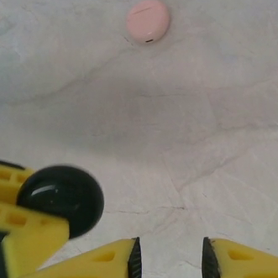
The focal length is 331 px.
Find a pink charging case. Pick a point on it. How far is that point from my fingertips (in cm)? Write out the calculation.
Where the fingertips would meet: pixel (170, 255), depth ≈ 9.3 cm
Pink charging case: pixel (149, 19), depth ≈ 35.1 cm
Forward = object depth - fingertip depth = 35.1 - 9.3 = 25.8 cm
Right of the fingertips ≈ -1.9 cm
Down from the fingertips ≈ -15.4 cm
Straight-line distance = √(forward² + right² + down²) = √(25.8² + (-1.9)² + (-15.4)²) = 30.1 cm
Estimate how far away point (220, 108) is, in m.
0.316
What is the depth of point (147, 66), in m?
0.359
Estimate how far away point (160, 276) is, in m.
0.295
